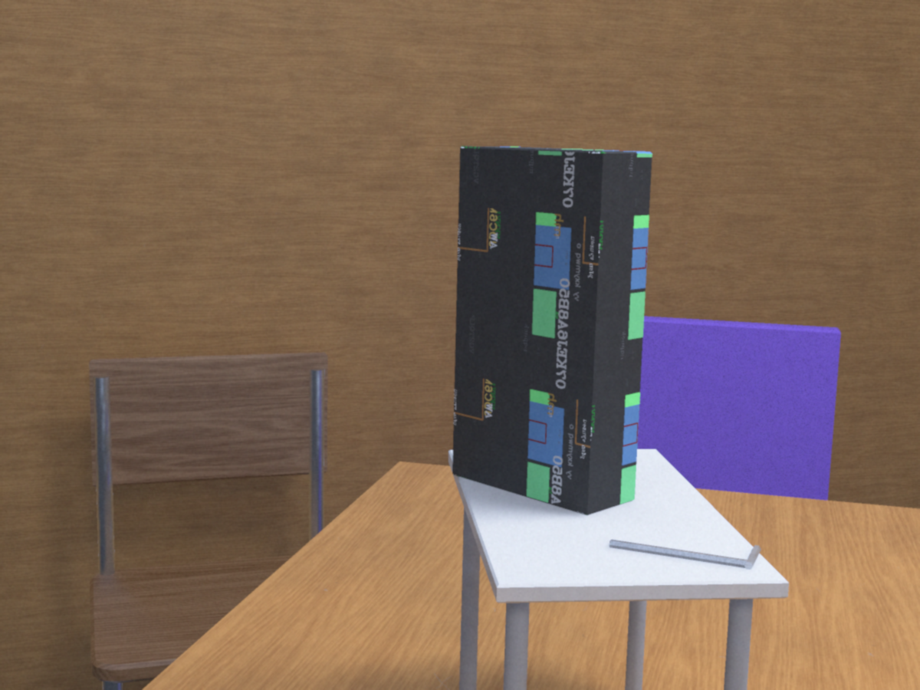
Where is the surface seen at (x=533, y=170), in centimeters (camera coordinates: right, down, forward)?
(3.5, -8.3, 58.0)

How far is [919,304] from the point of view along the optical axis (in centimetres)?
290.2

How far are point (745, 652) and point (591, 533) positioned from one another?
84 millimetres

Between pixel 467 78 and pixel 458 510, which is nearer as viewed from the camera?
pixel 458 510

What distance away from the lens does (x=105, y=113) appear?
2.291 metres

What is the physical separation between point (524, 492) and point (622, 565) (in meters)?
0.101

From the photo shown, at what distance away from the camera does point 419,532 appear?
99.5 cm

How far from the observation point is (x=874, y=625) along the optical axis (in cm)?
82.8

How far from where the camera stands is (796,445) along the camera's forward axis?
1.873m

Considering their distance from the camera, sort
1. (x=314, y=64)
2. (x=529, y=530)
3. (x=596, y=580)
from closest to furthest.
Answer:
(x=596, y=580) → (x=529, y=530) → (x=314, y=64)

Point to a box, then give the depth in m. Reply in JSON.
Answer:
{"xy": [550, 322], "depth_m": 0.583}

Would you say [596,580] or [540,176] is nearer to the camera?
[596,580]

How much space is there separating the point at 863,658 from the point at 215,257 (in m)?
1.822

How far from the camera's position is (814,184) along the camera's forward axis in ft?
9.060

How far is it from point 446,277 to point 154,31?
751mm

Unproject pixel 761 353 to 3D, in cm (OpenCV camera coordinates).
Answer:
(46.2, 1.3, 186.2)

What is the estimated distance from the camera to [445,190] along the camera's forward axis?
2.511 metres

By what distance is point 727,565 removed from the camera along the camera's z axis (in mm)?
518
